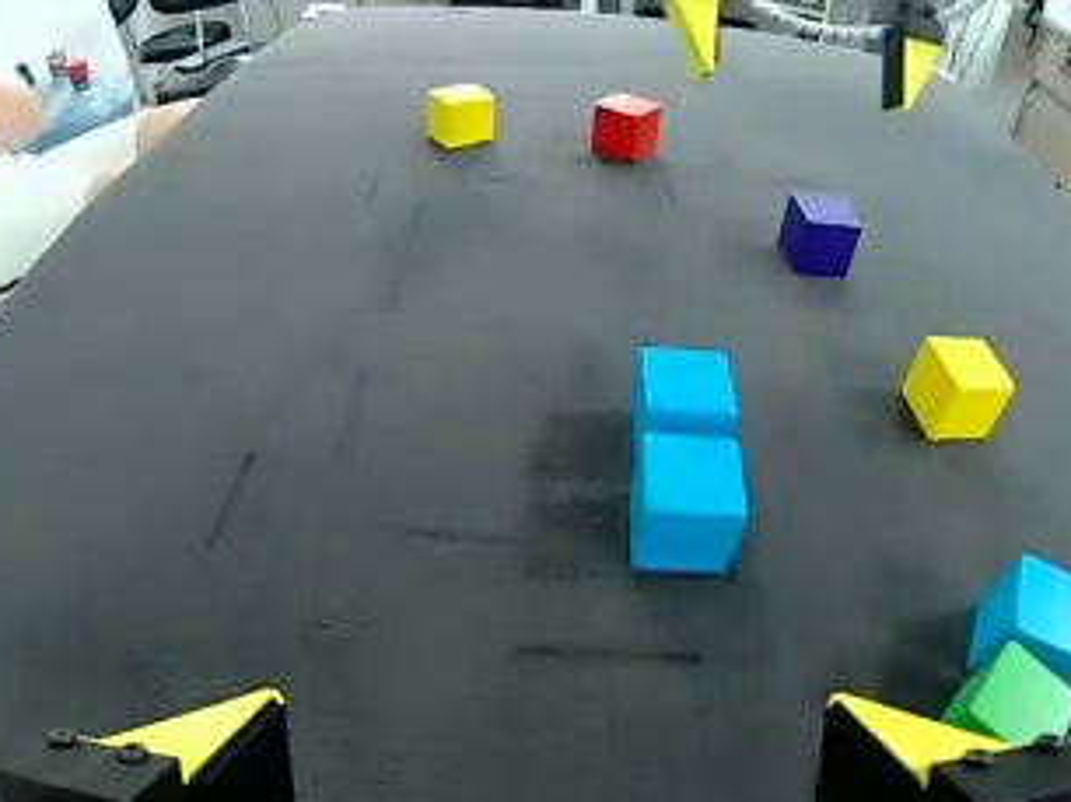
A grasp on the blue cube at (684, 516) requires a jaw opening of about 0.033 meters.
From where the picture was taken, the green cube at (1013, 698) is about 0.161 meters away.
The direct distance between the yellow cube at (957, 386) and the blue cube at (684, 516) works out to 0.129 meters.
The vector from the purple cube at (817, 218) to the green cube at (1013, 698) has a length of 0.235 meters.
